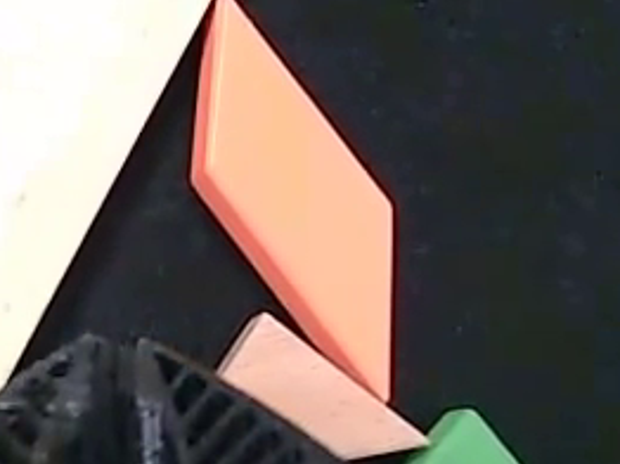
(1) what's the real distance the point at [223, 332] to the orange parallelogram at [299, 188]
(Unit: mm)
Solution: About 28 millimeters.
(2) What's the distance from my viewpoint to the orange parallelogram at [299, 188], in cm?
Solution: About 18.4 centimeters.
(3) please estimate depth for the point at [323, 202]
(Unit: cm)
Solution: About 18.6 centimeters.
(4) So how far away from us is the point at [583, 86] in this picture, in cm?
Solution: About 22.4 centimeters.
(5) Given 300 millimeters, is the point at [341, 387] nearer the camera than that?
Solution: Yep.
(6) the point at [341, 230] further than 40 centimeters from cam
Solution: Nope.
